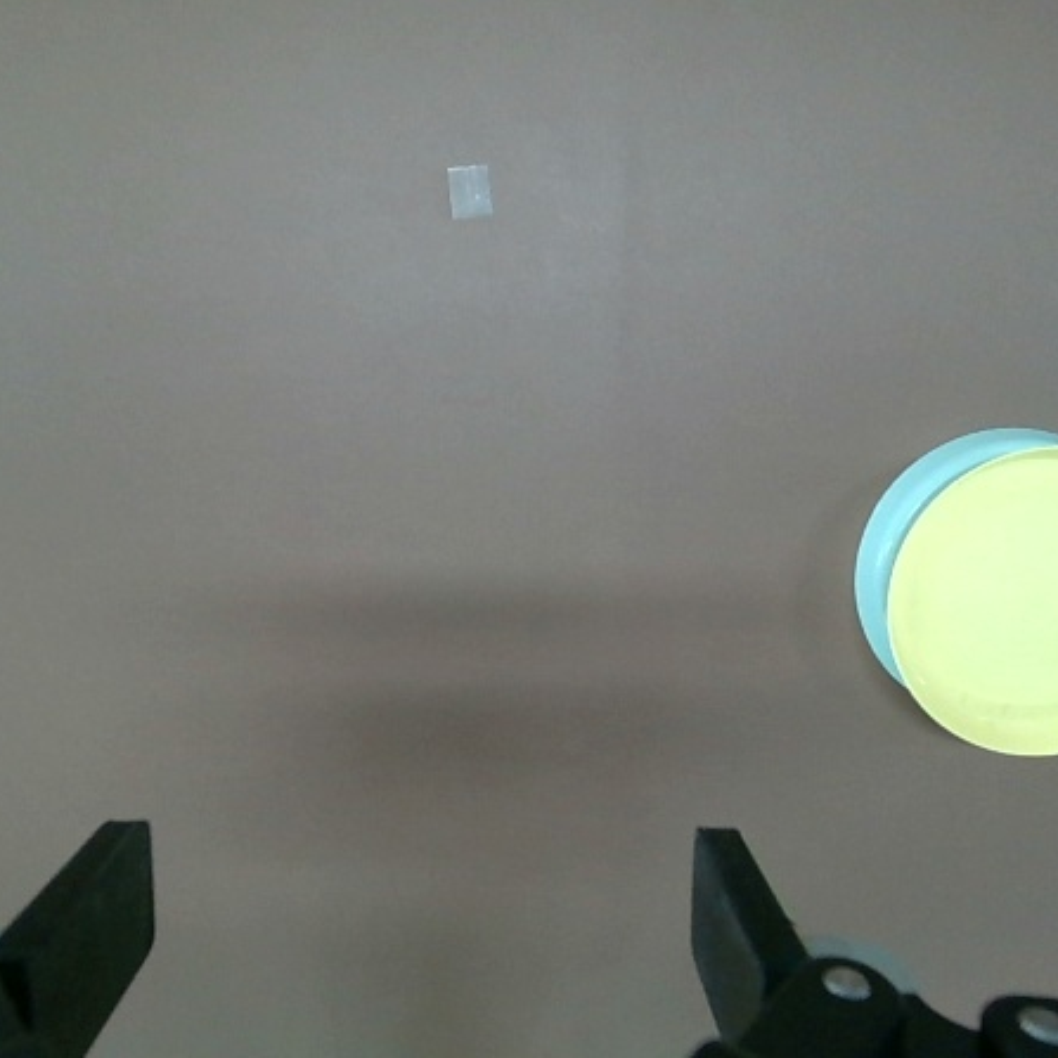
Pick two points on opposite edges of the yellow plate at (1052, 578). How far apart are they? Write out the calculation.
True size ≈ 16.2 cm
Edge pixels: (1048, 448), (1048, 753)
Size in pixels = 753 - 448 = 305 px
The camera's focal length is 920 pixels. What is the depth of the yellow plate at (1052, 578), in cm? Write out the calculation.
Distance = focal length * true size / size in pixels = 920 * 16.2 / 305 = 48.9 cm
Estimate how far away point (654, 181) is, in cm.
53.3
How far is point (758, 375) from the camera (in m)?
0.55
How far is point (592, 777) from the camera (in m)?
0.59
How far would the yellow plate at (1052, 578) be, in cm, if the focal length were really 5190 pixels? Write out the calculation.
Distance = focal length * true size / size in pixels = 5190 * 16.2 / 305 = 275.7 cm
